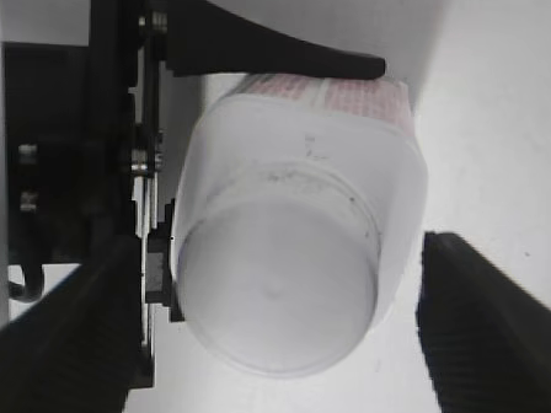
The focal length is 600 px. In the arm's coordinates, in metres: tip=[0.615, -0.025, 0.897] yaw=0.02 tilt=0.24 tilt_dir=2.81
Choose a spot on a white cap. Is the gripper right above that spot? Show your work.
White cap: pixel (278, 264)
Spot straight below the gripper: (282, 279)
Gap right in the picture ≈ 0.001 m
Gap up in the picture ≈ 0.006 m
Picture right, in the arm's axes = (cos(yaw), sin(yaw)) = (cos(0.02), sin(0.02)) = (1.000, 0.020)
Picture up, in the arm's axes = (-sin(yaw), cos(yaw)) = (-0.020, 1.000)
Move = gap right × picture right + gap up × picture up = 0.001 × (1.000, 0.020) + 0.006 × (-0.020, 1.000) = (0.001, 0.006) m
Target = tip + move = (0.615, -0.025) + (0.001, 0.006) = (0.616, -0.019) m
Length of the move = √(0.001² + 0.006²) = 0.006 m
Lined up (within 0.02 m)? 0.006 < 0.02, so yes
